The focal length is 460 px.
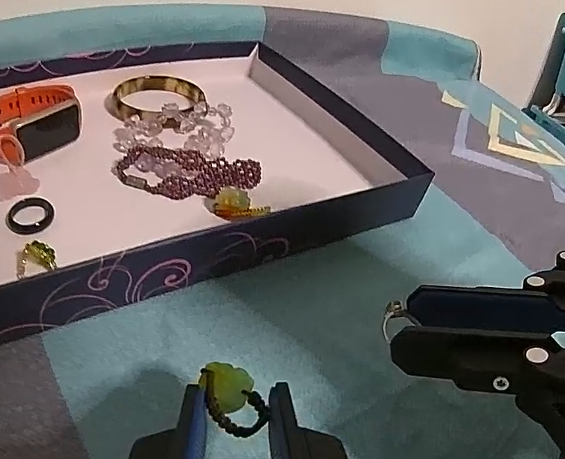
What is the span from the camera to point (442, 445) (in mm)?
154

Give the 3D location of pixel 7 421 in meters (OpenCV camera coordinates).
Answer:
(-0.089, 0.061, 0.121)

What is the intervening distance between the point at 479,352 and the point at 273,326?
81mm

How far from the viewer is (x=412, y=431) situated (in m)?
0.157

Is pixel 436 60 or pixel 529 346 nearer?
pixel 529 346

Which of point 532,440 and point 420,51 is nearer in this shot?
point 532,440

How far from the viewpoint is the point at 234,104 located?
12.27 inches

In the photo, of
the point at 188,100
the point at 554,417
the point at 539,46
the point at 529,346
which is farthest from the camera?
the point at 539,46

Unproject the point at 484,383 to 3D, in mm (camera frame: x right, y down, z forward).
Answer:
(62, 44, 124)

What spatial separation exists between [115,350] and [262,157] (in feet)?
0.495

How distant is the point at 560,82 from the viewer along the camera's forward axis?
76.9 cm

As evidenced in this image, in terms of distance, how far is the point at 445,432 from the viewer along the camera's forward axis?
0.159m

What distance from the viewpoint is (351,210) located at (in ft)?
0.709

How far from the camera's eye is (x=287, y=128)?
30.3 centimetres

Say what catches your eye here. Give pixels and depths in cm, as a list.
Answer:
- green charm (224,381): 12.1 cm

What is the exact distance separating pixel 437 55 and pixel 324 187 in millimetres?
405

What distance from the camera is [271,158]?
0.269 meters

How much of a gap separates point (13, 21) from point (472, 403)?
37.9 centimetres
